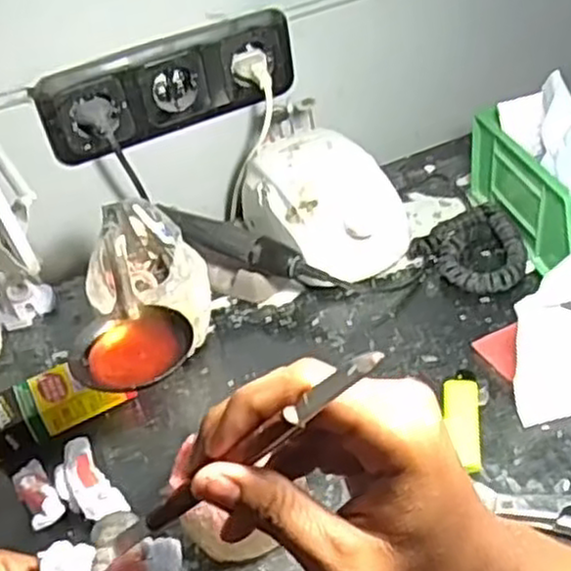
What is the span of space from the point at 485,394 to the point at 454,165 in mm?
279

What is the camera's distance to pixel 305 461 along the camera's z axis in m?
0.330

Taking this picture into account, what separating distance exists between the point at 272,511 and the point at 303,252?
33.2 cm

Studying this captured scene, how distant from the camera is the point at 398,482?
275 millimetres

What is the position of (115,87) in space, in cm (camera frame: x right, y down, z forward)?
(-13.8, -16.1, 60.4)

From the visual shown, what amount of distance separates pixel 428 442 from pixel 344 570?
0.181 ft

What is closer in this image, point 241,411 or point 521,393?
point 241,411

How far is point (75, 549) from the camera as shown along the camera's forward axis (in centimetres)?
34.2

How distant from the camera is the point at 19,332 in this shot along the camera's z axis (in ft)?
2.002

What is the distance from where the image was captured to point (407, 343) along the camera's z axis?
54.7 centimetres

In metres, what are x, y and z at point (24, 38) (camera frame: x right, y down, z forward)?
(-0.198, -0.187, 0.564)

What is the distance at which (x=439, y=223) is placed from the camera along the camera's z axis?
639mm

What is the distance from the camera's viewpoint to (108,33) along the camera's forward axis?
23.15 inches

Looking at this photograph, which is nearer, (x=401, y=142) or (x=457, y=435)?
(x=457, y=435)

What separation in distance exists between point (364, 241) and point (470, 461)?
197mm

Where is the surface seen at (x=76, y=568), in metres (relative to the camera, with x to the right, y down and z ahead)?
(-0.092, 0.125, 0.334)

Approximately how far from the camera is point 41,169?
617 mm

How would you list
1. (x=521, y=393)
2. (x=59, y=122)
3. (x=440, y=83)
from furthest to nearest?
(x=440, y=83) → (x=59, y=122) → (x=521, y=393)

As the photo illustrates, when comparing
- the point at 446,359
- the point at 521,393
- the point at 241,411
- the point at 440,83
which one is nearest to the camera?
the point at 241,411

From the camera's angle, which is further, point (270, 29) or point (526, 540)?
point (270, 29)

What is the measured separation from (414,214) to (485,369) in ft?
0.626

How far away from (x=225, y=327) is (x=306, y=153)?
0.520 feet

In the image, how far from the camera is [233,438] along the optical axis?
0.284m
